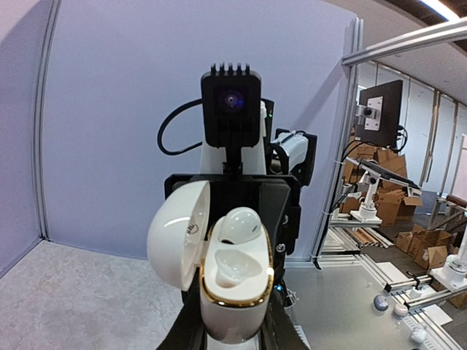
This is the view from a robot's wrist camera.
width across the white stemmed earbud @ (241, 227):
14 millimeters
